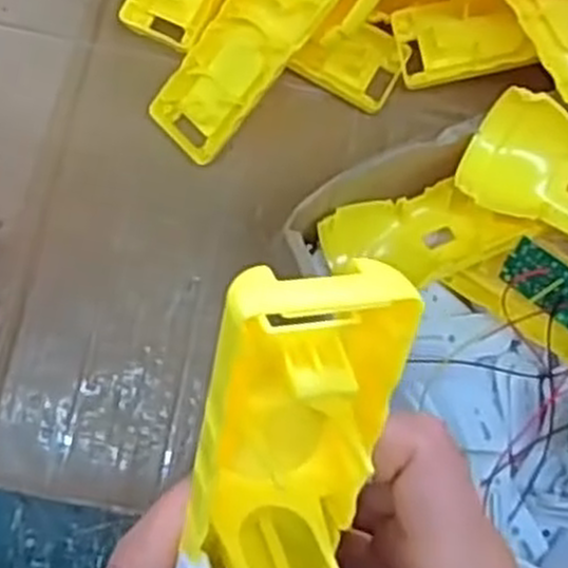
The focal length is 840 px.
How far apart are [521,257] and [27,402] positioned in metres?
0.24

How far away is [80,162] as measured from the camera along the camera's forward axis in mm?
426

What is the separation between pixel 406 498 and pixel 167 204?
9.21 inches

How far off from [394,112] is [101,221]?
0.16 meters

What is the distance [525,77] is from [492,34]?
0.099ft

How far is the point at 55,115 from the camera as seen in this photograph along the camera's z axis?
43.1 cm

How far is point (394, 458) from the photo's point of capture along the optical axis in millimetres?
228

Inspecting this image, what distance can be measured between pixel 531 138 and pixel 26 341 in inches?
9.99

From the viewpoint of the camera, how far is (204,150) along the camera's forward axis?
419 millimetres

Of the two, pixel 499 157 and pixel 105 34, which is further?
pixel 105 34

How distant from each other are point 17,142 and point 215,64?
0.11 meters

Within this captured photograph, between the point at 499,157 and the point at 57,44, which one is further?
the point at 57,44

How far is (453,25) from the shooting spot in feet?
1.39

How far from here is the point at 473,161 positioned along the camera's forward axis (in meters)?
0.38

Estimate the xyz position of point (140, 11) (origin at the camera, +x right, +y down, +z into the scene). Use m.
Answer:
(-0.073, -0.138, 0.409)

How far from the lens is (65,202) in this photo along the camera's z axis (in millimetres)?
422

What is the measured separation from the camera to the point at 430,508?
225mm

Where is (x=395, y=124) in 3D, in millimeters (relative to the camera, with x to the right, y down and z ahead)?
(58, -84, 437)

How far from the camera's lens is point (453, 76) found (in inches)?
16.45

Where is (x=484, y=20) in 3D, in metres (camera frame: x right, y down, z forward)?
(0.102, -0.133, 0.417)
